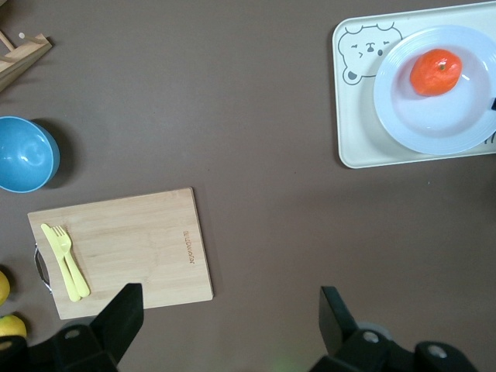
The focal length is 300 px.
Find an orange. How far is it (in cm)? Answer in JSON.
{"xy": [436, 71], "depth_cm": 49.7}
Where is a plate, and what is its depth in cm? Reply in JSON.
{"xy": [448, 123], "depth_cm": 56.5}
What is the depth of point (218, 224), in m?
0.603
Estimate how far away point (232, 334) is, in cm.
65.1
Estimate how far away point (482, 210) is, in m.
0.597
